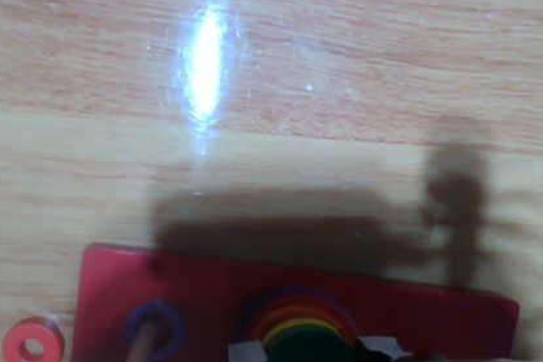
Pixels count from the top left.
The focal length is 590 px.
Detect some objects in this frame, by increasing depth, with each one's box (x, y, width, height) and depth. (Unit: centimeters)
- red ring: [245, 293, 113, 52], 21.9 cm
- purple ring: [234, 286, 125, 56], 23.9 cm
- purple ring: [125, 301, 60, 60], 24.3 cm

